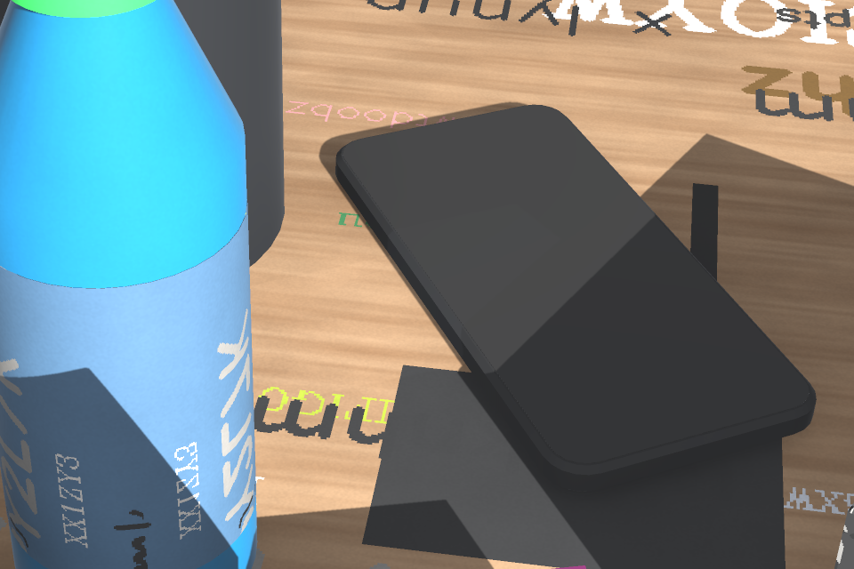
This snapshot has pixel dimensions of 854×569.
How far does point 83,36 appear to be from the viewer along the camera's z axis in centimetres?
31.2

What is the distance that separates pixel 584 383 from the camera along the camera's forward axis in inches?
17.30

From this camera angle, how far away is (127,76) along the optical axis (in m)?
0.316

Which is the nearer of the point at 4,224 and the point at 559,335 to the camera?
the point at 4,224

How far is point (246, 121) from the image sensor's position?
18.09 inches

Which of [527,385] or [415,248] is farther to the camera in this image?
[415,248]

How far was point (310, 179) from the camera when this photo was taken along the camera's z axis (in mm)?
520

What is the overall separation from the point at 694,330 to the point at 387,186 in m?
0.097

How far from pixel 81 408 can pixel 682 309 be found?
0.175 m

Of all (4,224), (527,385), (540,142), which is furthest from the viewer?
(540,142)

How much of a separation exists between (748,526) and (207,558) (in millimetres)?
122

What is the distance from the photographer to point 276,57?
46.7 cm

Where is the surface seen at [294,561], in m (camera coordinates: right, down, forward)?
(-0.029, 0.060, 0.401)

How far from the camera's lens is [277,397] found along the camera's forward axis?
0.444 meters

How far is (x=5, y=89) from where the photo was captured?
319 millimetres

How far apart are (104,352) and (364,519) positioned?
9.6cm

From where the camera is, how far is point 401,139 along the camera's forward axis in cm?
52.3

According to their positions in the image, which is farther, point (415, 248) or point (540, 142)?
point (540, 142)

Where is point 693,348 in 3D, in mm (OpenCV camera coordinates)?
(65, 15, 452)

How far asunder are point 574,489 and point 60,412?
0.127 metres

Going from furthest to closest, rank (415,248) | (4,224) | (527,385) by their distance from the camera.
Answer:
1. (415,248)
2. (527,385)
3. (4,224)

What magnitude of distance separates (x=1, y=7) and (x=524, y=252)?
0.481 ft

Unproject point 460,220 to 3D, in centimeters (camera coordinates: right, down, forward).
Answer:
(0.9, -1.7, 49.2)
